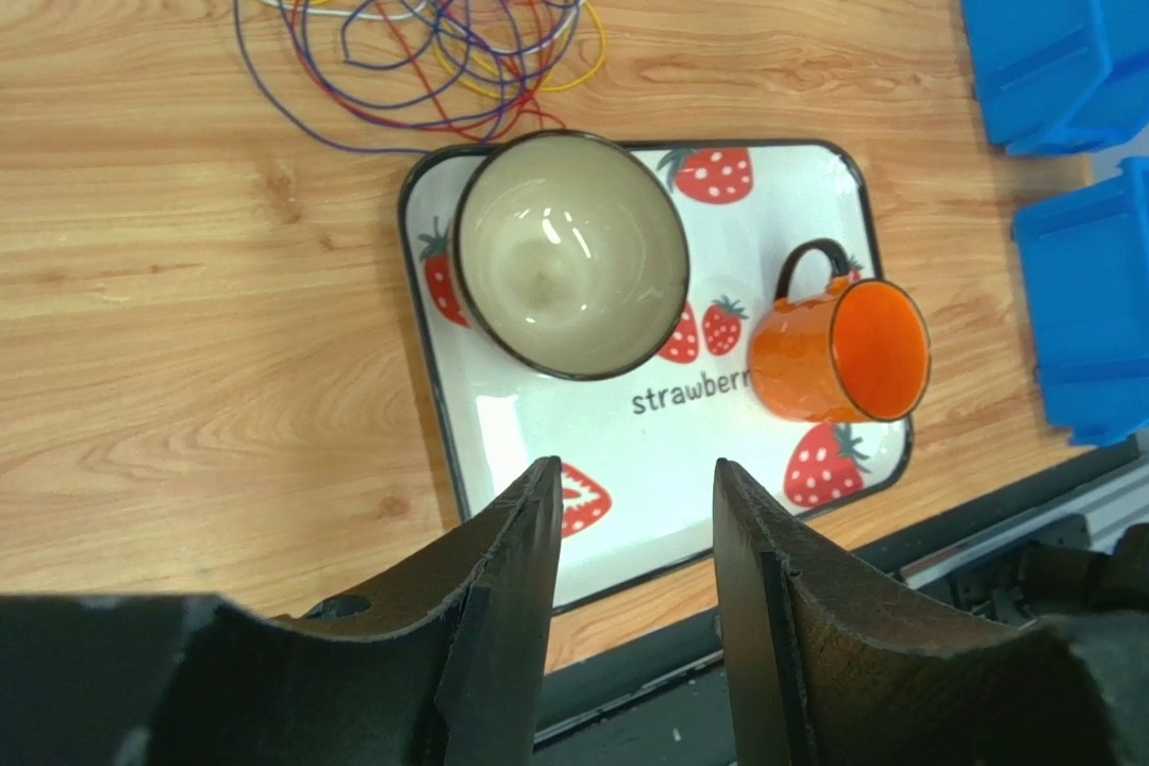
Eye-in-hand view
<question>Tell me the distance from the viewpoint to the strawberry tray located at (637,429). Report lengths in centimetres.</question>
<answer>43.5 cm</answer>
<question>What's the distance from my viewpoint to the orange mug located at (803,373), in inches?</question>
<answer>17.0 in</answer>
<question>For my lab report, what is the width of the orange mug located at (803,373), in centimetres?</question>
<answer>11.1 cm</answer>
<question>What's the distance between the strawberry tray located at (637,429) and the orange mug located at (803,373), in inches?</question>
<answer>4.3 in</answer>
